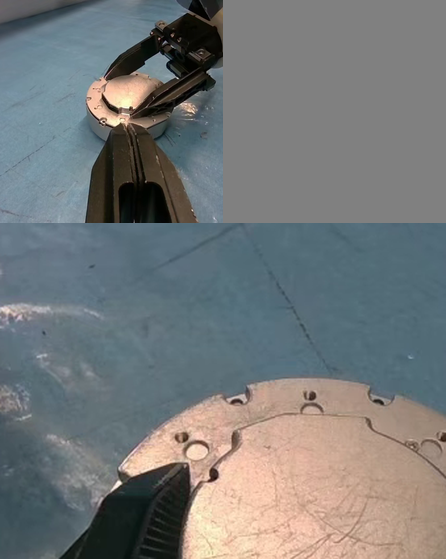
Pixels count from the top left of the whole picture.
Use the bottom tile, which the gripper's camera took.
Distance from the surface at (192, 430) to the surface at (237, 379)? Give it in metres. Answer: Roughly 0.050 m in a straight line.
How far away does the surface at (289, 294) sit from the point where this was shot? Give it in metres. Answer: It's 0.191 m away.
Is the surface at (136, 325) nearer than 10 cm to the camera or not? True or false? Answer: False
